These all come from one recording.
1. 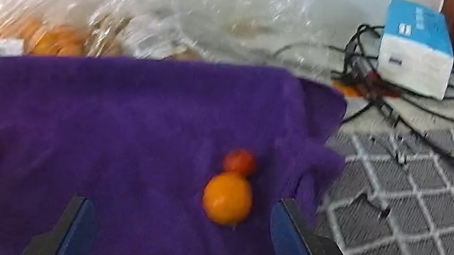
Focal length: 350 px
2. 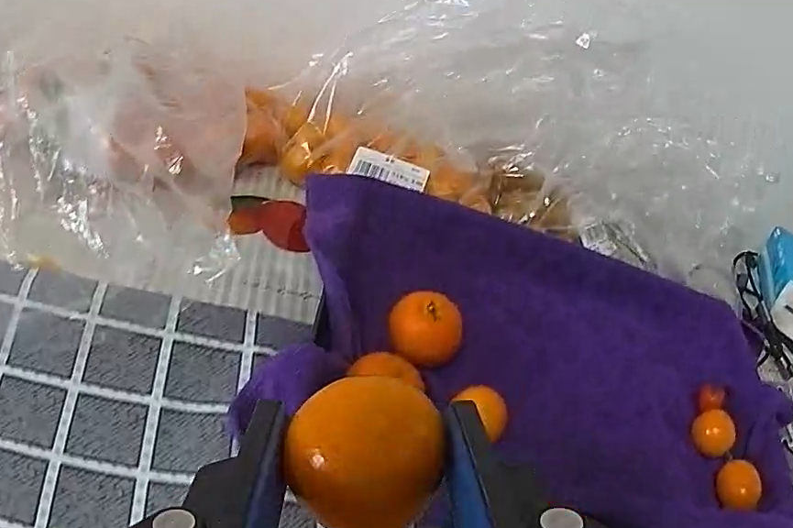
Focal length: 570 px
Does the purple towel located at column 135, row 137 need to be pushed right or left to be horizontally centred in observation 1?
right

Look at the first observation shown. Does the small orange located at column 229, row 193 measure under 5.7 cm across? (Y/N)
Y

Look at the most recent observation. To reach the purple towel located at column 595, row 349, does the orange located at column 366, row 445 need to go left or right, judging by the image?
right

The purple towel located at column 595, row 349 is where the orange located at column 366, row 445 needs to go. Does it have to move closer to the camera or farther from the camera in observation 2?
farther

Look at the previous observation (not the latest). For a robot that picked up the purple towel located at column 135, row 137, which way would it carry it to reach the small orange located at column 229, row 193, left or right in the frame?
right

